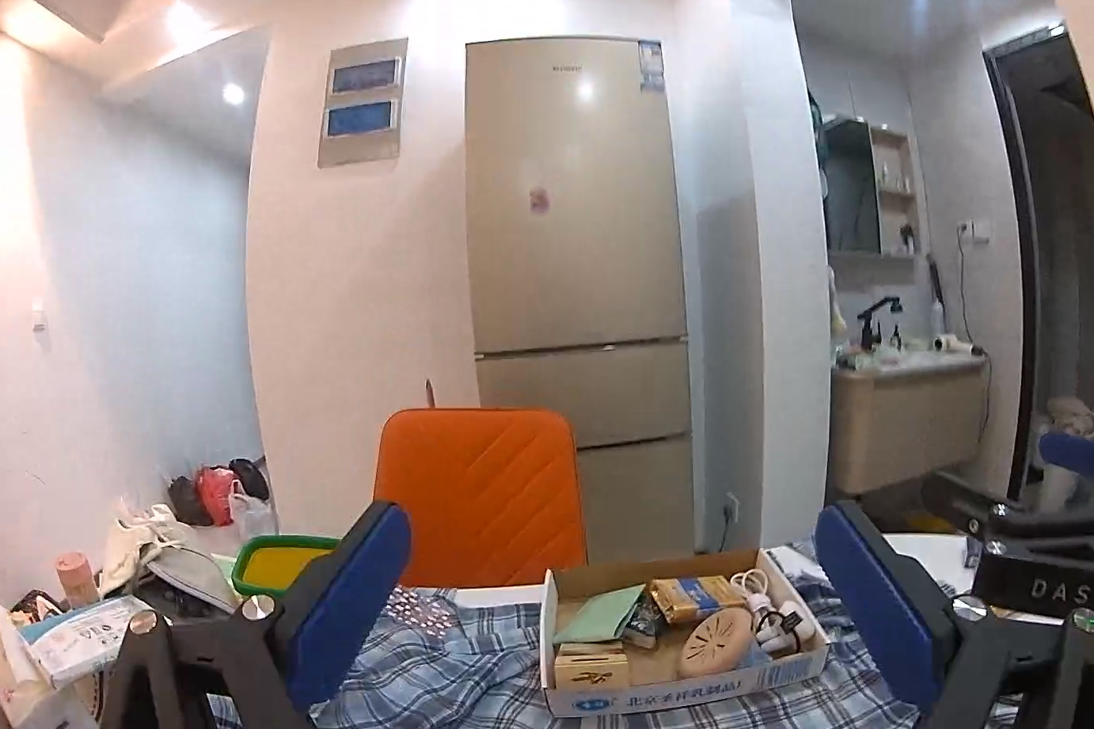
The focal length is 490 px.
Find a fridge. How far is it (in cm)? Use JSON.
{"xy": [573, 229], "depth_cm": 113.0}
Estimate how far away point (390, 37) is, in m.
1.42
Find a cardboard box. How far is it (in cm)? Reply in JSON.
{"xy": [656, 687], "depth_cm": 32.0}
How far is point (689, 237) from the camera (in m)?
1.76
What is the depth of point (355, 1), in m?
1.35
